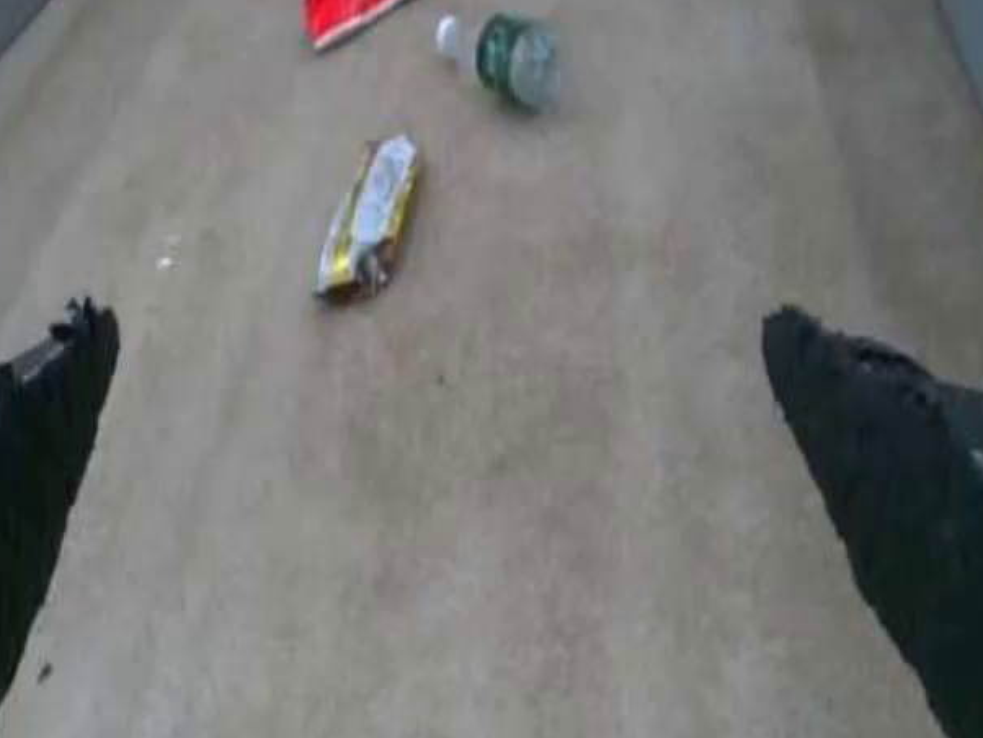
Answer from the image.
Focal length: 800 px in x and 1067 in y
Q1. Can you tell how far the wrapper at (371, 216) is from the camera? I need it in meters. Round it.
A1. 0.71 m.

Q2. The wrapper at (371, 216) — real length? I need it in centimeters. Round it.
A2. 16 cm.

